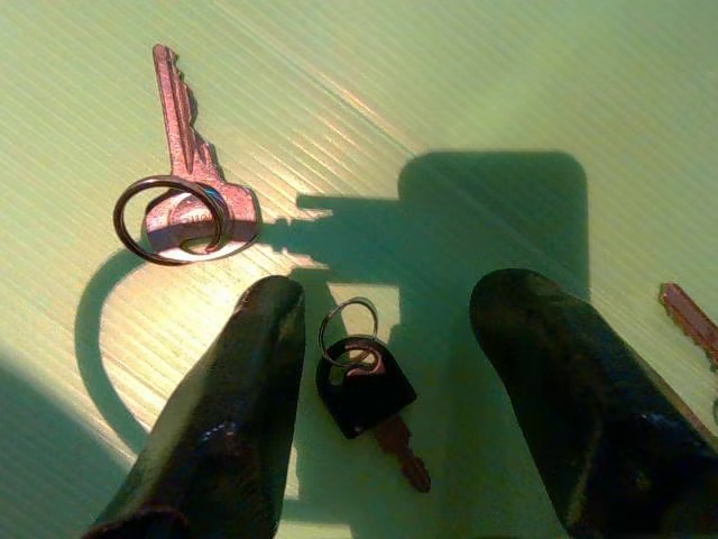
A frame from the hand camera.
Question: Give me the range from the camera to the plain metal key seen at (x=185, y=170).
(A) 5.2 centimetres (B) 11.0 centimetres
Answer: B

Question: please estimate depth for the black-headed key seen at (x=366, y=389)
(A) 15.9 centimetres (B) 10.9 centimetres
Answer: B

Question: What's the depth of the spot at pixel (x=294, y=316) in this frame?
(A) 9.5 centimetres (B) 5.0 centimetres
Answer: A

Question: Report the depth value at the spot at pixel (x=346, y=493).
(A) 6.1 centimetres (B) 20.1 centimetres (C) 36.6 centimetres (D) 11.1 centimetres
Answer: D

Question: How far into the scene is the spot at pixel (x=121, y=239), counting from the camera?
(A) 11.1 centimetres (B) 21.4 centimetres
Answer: A

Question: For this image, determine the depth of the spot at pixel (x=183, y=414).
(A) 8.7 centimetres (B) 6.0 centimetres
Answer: B

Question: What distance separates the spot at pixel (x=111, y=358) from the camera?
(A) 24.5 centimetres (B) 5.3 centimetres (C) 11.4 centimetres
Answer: C

